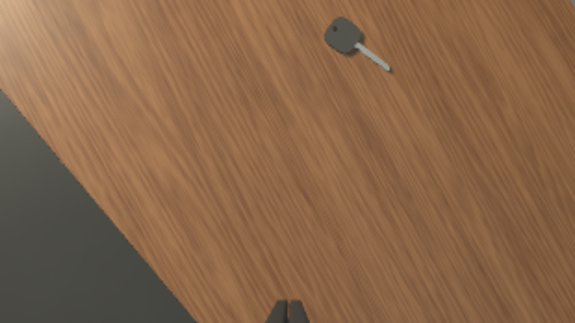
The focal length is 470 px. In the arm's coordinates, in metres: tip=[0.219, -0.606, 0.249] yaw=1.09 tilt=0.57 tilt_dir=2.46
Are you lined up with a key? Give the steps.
Key: at (349, 39)
Spot straight below the gripper: (272, 244)
Gap right in the picture ≈ 0.060 m
Gap up in the picture ≈ 0.158 m
Picture right, in the arm's axes = (cos(yaw), sin(yaw)) = (cos(1.09), sin(1.09)) = (0.462, 0.887)
Picture up, in the arm's axes = (-sin(yaw), cos(yaw)) = (-0.887, 0.462)
Move = gap right × picture right + gap up × picture up = 0.060 × (0.462, 0.887) + 0.158 × (-0.887, 0.462) = (-0.112, 0.126) m
Target = tip + move = (0.219, -0.606) + (-0.112, 0.126) = (0.107, -0.480) m
Length of the move = √((-0.112)² + 0.126²) = 0.169 m
Lined up (within 0.02 m)? 0.169 ≥ 0.02, so no
